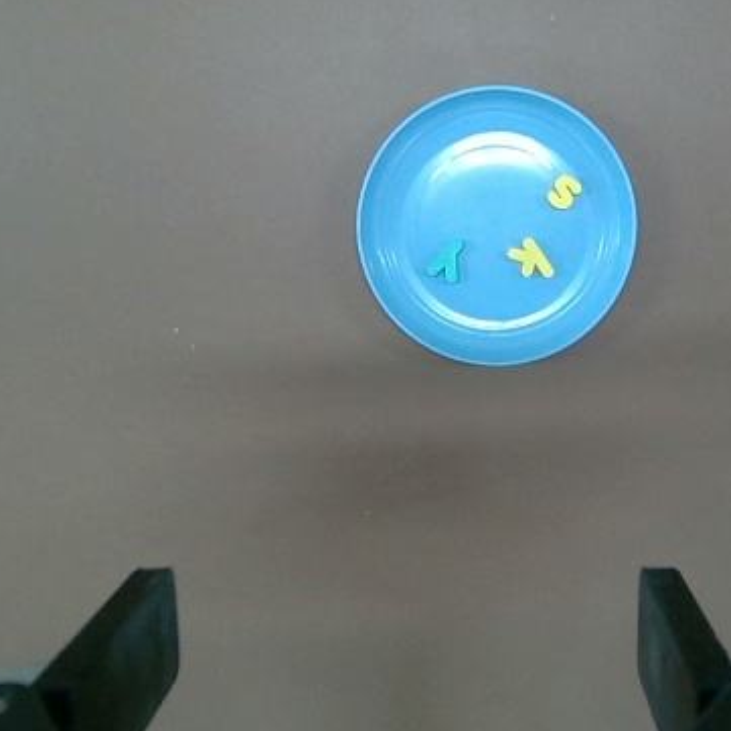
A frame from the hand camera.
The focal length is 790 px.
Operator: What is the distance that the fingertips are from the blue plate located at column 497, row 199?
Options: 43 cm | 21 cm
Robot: 43 cm
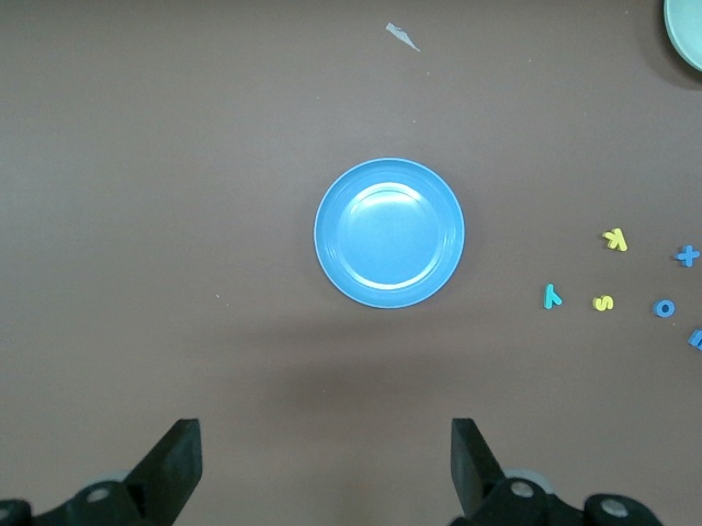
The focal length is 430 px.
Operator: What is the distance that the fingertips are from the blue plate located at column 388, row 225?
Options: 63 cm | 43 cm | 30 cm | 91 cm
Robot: 43 cm
